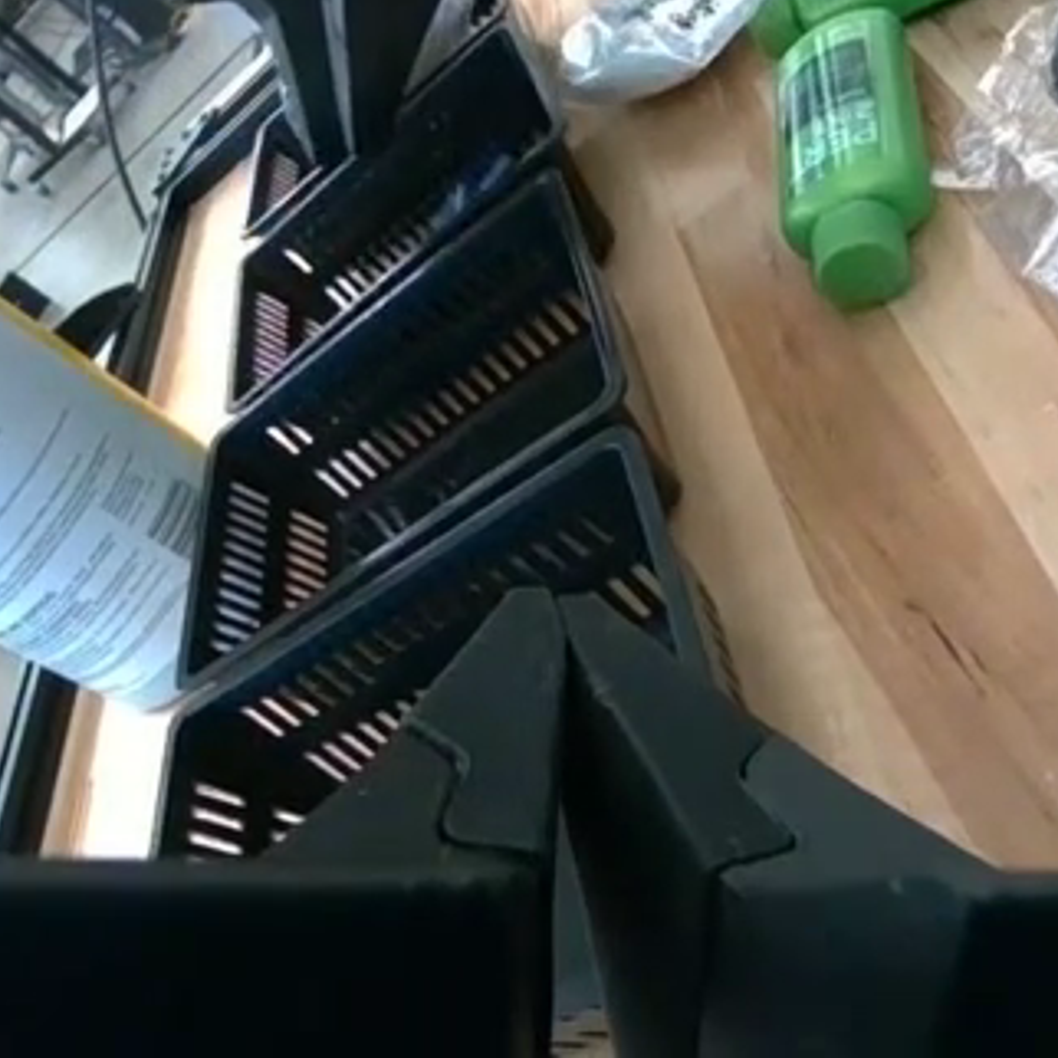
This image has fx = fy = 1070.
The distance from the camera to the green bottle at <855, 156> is 10.8in.
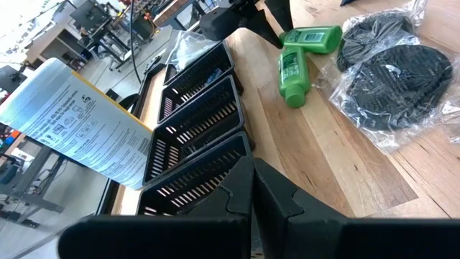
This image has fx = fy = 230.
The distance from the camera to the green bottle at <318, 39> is 12.1in.
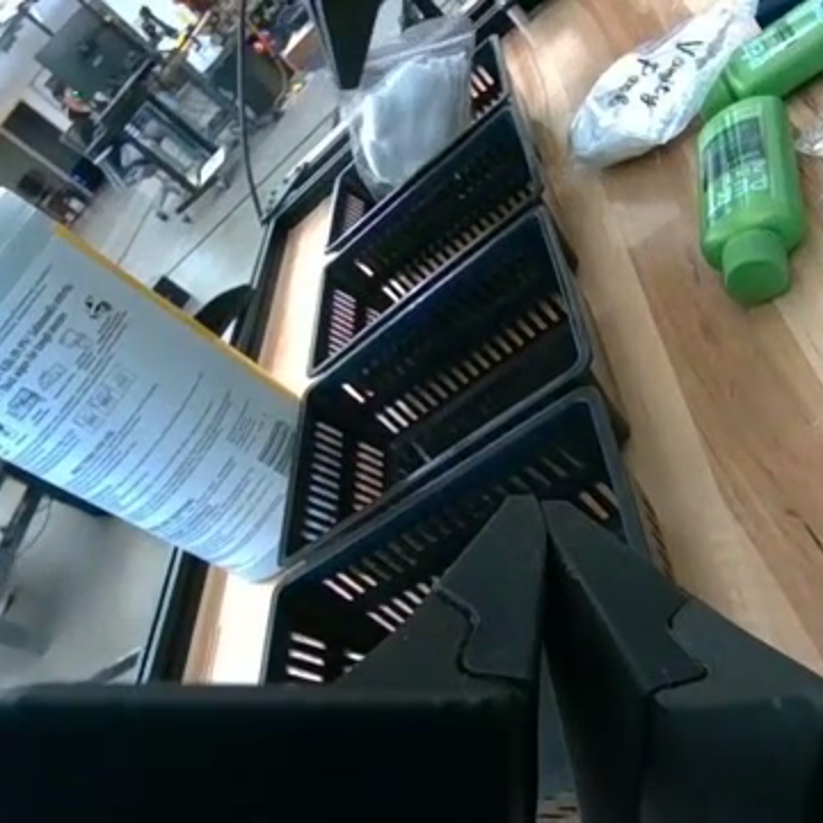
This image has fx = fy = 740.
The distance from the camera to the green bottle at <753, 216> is 10.6in.
